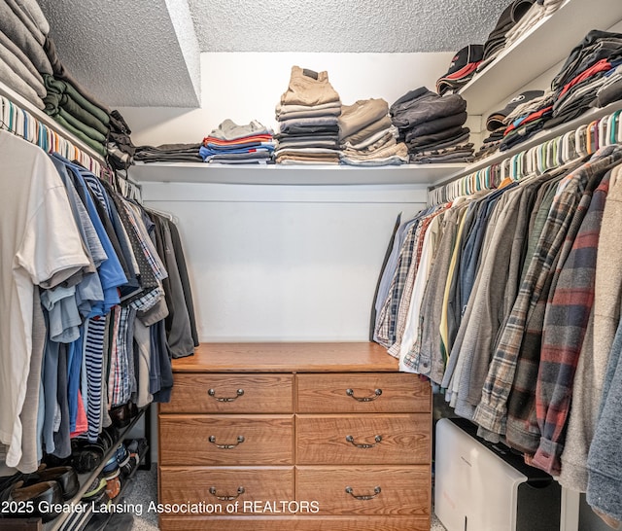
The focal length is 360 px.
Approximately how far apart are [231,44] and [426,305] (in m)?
1.67

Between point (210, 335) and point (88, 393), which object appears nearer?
point (88, 393)

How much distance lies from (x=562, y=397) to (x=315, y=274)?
4.73 ft

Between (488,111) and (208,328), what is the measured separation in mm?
1940

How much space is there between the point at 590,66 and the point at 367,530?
185 cm

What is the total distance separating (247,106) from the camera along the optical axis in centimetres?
201

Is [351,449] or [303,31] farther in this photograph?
[303,31]

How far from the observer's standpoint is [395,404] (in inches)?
60.8

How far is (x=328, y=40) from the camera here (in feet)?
6.27

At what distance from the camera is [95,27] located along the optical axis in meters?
1.40

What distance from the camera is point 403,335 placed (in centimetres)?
153

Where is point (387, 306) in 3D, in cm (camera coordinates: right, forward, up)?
(39, 185, -21)

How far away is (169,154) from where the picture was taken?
1.74 meters

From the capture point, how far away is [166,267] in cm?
161

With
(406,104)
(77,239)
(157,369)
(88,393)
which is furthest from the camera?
(406,104)

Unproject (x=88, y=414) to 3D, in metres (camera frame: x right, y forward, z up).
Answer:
(-0.65, 1.06, -0.44)

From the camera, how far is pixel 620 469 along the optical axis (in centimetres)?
62

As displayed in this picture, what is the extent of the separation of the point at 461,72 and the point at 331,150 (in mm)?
728

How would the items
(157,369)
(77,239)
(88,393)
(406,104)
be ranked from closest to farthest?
(77,239) < (88,393) < (157,369) < (406,104)

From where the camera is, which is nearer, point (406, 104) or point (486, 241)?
point (486, 241)

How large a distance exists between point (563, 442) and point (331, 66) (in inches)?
78.3

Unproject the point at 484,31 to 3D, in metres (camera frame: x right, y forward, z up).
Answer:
(0.88, 1.85, 1.19)

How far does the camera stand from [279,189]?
205 cm
